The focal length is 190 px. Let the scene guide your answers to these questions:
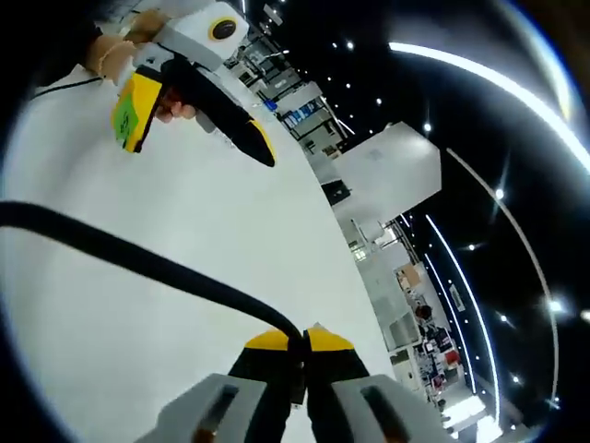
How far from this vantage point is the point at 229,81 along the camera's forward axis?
82.0 cm

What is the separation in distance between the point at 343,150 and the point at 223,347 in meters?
3.569

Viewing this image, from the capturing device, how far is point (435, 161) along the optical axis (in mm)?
2307

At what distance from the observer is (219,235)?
9.55 inches

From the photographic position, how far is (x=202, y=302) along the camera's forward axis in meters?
0.168

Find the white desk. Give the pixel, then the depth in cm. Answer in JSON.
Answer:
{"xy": [183, 203], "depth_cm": 21.0}

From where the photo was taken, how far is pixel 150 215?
0.519 ft

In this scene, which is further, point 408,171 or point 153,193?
point 408,171

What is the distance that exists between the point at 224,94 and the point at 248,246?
0.210 m

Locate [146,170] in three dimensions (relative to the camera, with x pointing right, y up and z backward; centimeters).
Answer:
(-18.0, 7.5, -17.0)

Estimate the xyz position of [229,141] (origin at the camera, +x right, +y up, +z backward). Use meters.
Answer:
(-0.166, 0.221, -0.413)

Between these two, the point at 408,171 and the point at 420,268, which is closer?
the point at 408,171

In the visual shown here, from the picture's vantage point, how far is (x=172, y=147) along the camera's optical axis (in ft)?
0.751

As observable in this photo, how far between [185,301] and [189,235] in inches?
3.03

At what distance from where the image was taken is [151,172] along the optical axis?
177 millimetres

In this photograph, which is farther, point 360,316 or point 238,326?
point 360,316

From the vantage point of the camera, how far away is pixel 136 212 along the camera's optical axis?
14.3 cm

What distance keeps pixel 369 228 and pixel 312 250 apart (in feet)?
7.322

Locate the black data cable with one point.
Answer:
(138, 258)
